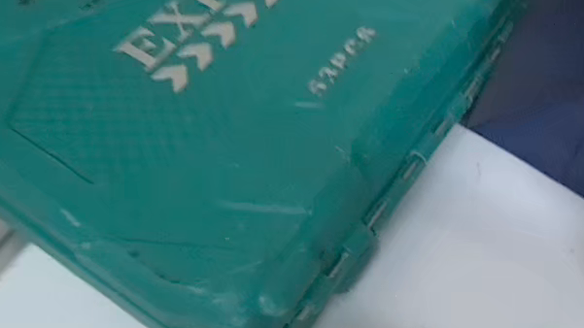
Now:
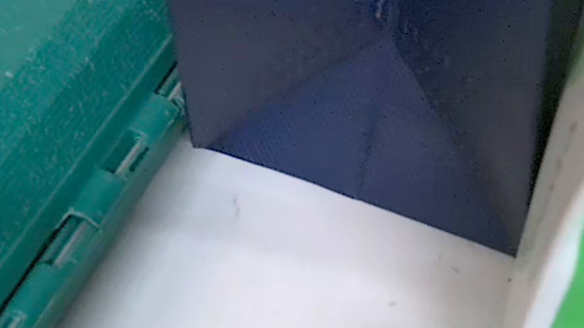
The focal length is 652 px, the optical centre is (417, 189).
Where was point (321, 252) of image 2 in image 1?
[529, 208]
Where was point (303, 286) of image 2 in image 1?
[517, 226]
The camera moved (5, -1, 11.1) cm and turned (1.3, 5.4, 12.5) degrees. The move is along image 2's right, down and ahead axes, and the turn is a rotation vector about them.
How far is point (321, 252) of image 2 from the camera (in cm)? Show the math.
In image 1: (529, 208)
Lens distortion: small
With the camera's turn undone = (529, 208) rotated by (-1.3, -5.4, -12.5) degrees = (470, 205)
Shift in x = 470 - 321 = 149 px
Pixels from centre = 470 - 417 = 53 px
Depth = (focal length * move right - pixels from centre * move ahead) / shift = (652 * 5 - 53 * 11.1) / 149 = (3260 - 588.3) / 149 = 2671.7 / 149 = 17.9 cm
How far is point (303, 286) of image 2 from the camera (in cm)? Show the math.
In image 1: (517, 226)
Lens distortion: small
With the camera's turn undone = (517, 226) rotated by (-1.3, -5.4, -12.5) degrees = (463, 225)
Shift in x = 463 - 303 = 160 px
Pixels from centre = 463 - 417 = 46 px
Depth = (focal length * move right - pixels from centre * move ahead) / shift = (652 * 5 - 46 * 11.1) / 160 = (3260 - 510.6) / 160 = 2749.4 / 160 = 17.2 cm
